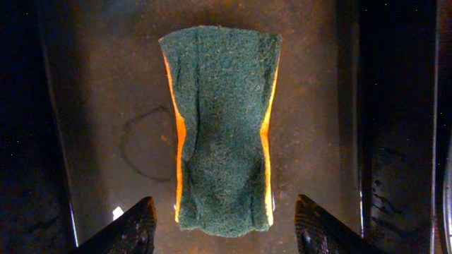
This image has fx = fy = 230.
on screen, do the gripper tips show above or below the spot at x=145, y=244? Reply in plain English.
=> In the shot, the gripper tips are above the spot at x=145, y=244.
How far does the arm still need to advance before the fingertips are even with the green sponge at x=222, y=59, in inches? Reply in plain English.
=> Looks like 1.1in.
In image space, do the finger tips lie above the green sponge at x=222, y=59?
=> No.
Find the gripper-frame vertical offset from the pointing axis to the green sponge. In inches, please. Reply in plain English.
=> Approximately 2.2in up.
